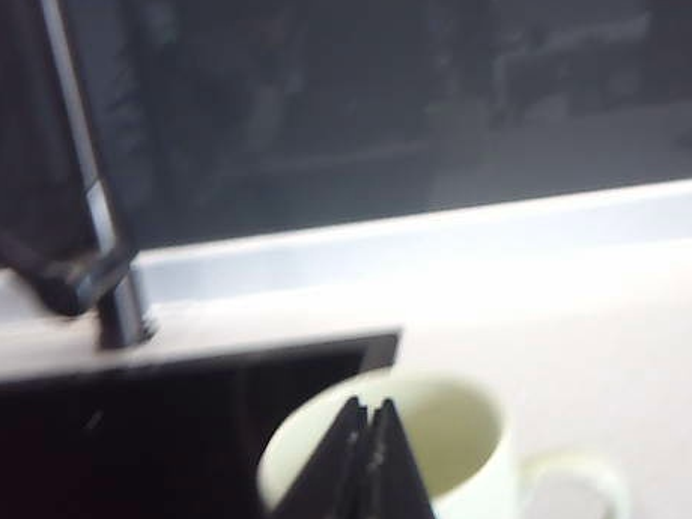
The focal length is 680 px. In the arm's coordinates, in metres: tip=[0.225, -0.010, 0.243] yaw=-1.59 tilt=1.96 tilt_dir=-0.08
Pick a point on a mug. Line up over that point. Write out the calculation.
Mug: at (461, 434)
Where the gripper would land: below the picture
Gap right in the picture ≈ 0.002 m
Gap up in the picture ≈ 0.164 m
Picture right, in the arm's axes = (cos(yaw), sin(yaw)) = (cos(-1.59), sin(-1.59)) = (-0.019, -1.000)
Picture up, in the arm's axes = (-sin(yaw), cos(yaw)) = (1.000, -0.019)
Move = gap right × picture right + gap up × picture up = 0.002 × (-0.019, -1.000) + 0.164 × (1.000, -0.019) = (0.164, -0.005) m
Target = tip + move = (0.225, -0.010) + (0.164, -0.005) = (0.389, -0.015) m
Distance to move = √(0.164² + (-0.005)²) = 0.164 m
Lined up already (within 0.02 m)? 0.164 ≥ 0.02, so no
